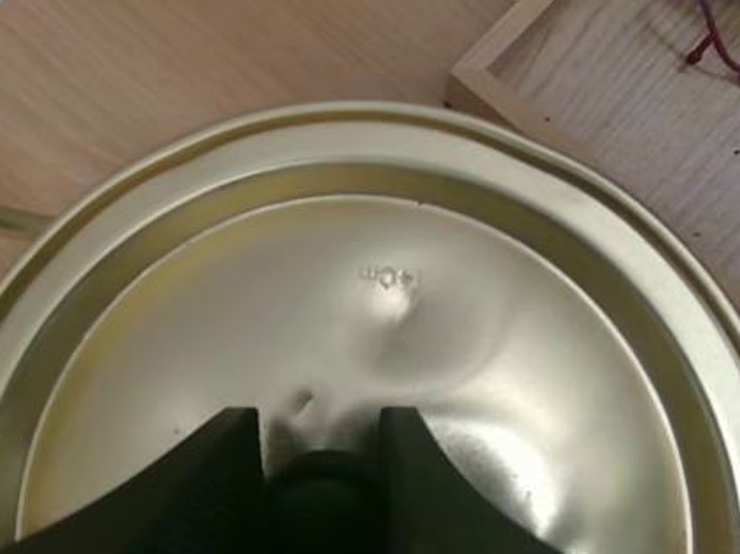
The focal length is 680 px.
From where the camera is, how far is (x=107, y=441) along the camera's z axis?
0.14 metres

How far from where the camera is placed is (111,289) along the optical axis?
5.81 inches

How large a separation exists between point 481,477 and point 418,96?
0.14 metres

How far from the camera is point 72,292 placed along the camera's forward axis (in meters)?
0.14

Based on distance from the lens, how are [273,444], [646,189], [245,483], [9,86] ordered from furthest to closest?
[9,86]
[646,189]
[273,444]
[245,483]

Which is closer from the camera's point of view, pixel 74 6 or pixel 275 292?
pixel 275 292

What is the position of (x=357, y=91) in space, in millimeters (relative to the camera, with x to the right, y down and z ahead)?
(-4, -64, 233)

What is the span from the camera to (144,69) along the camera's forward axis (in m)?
0.24

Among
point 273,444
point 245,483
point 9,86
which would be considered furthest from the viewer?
point 9,86

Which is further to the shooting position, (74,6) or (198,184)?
(74,6)

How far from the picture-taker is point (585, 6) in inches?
8.72

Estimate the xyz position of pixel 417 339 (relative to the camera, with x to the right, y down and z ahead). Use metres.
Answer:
(0.010, 0.013, 0.140)

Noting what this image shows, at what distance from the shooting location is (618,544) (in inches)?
5.11

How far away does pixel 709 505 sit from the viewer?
12.7 cm

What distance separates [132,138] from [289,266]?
4.76 inches

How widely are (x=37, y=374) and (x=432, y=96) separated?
0.15 m

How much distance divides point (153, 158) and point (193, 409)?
0.177 ft

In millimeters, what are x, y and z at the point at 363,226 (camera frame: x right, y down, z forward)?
(-1, -11, 145)

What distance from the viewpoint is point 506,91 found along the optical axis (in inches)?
8.02

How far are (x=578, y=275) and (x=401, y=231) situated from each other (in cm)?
3.8

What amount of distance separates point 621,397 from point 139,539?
0.10 meters

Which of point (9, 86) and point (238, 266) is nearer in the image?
point (238, 266)

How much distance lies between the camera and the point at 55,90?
242 millimetres
